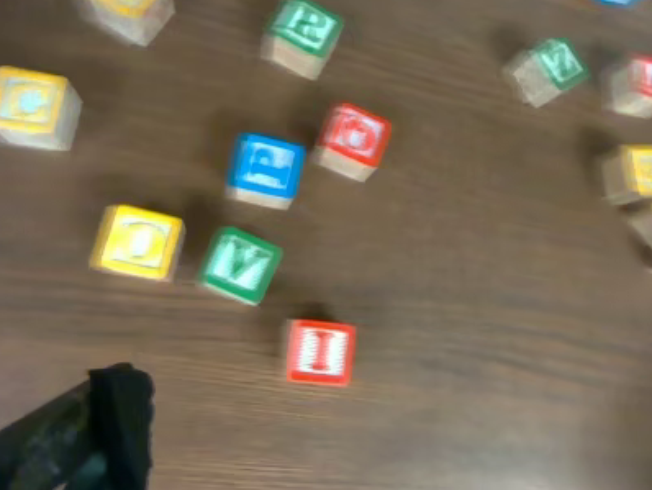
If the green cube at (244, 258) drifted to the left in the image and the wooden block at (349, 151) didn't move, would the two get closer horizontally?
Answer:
no
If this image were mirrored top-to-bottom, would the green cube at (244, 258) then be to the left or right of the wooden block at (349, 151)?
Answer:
left
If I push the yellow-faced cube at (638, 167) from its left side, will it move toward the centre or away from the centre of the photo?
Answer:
away from the centre
